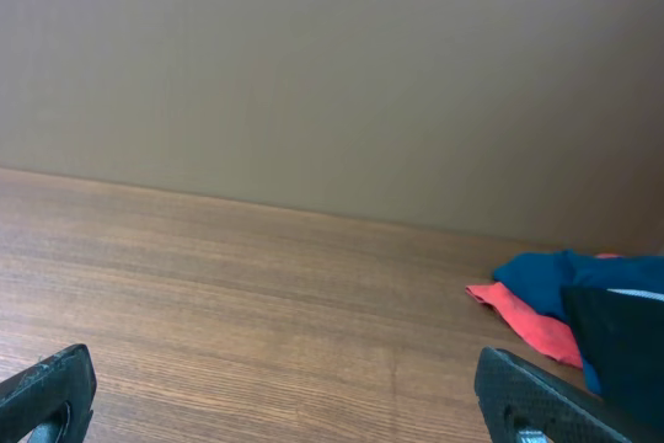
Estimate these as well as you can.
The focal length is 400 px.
Determine whether the gripper fingers lie to the left or right of the red garment located at (541, 330) in image coordinates.
A: left
B: right
-> A
Would a leftward move of the gripper carry it toward the black garment located at (632, 330)?
A: No
B: Yes
-> A
Is the blue garment located at (536, 272) within a 700 mm straight-line reach from the fingertips of the gripper?
A: No
B: Yes
-> B
